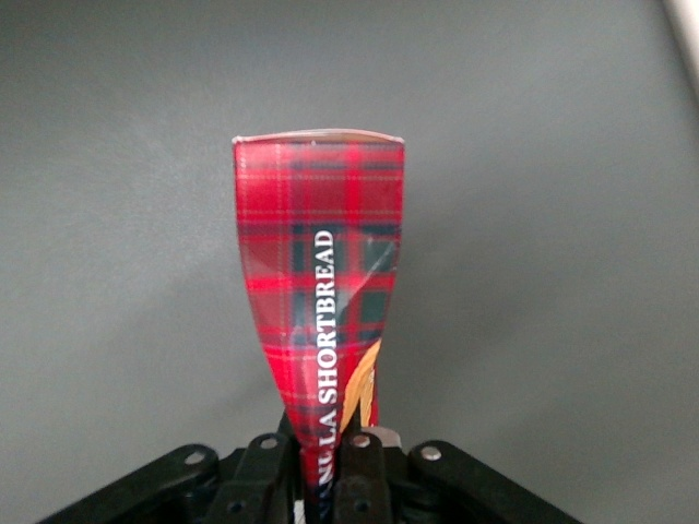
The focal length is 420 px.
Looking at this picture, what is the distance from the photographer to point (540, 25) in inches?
11.38

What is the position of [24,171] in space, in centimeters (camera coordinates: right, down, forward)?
(-20.4, -6.0, 26.2)

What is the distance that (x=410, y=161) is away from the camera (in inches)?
11.43

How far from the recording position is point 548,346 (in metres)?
0.322

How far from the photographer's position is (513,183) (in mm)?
302

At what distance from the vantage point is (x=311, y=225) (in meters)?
0.101

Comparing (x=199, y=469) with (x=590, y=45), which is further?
(x=590, y=45)

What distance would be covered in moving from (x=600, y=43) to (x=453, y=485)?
0.325m

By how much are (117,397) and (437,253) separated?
24.2cm

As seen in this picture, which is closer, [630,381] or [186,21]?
[186,21]

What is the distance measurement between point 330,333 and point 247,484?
0.125 ft

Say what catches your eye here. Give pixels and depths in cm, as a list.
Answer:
- box (322, 274): 10.3 cm

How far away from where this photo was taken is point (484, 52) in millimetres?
287

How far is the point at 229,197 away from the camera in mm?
279

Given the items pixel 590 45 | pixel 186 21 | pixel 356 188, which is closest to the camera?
pixel 356 188

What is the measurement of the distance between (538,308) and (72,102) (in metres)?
0.345

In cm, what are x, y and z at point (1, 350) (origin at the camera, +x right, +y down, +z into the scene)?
(-22.8, 5.4, 27.4)

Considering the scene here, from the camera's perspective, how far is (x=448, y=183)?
296 millimetres
